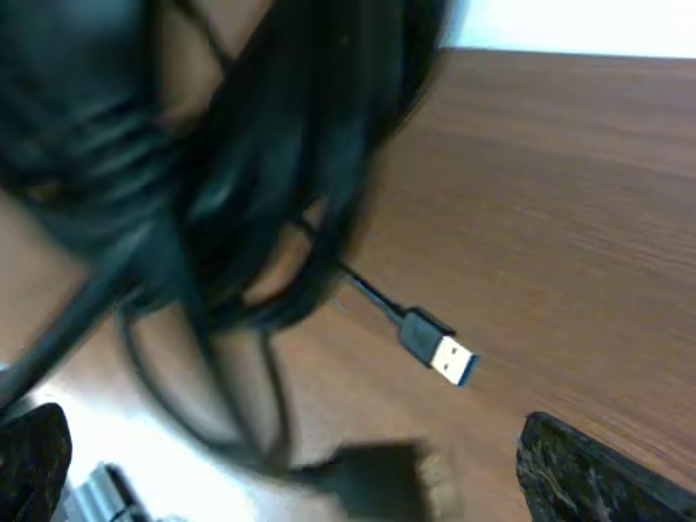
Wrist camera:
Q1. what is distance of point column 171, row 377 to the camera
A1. Approx. 58.9 centimetres

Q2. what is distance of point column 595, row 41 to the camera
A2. Approx. 58.5 centimetres

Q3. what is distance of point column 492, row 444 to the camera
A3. Approx. 40.8 centimetres

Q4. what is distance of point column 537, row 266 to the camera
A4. Approx. 47.9 centimetres

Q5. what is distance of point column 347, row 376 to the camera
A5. Approx. 49.6 centimetres

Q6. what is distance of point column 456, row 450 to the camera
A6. Approx. 41.7 centimetres

